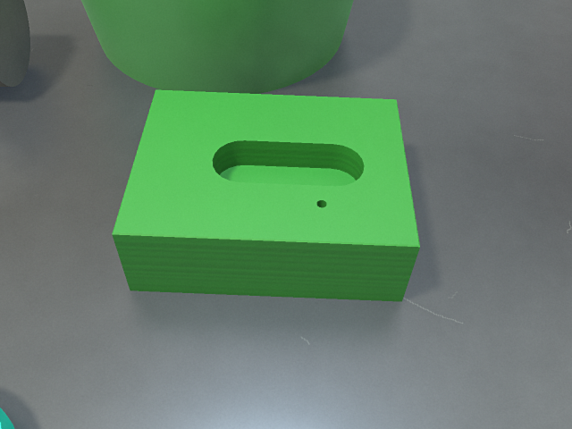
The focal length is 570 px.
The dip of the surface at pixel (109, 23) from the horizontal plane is 82 deg.
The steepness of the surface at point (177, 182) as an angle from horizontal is 0 deg.
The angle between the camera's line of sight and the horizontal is 49 deg.
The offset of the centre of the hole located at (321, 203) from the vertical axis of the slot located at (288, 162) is 2.8 centimeters.
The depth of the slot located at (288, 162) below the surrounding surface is 1.5 centimeters.
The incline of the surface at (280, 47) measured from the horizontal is 82 deg.
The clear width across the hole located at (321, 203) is 0.4 centimeters.
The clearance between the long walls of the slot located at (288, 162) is 2.6 centimeters.
